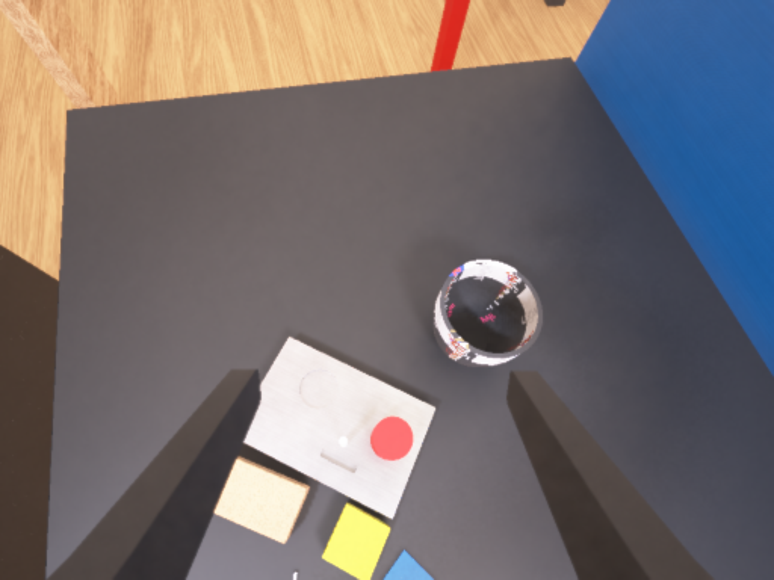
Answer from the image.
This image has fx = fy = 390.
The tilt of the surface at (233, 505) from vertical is 90°.
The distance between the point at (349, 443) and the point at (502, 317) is 7.8in.
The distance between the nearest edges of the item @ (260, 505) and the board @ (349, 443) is 0.3in.
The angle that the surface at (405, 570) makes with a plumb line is 90°.
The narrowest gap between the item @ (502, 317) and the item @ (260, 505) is 6.7in.
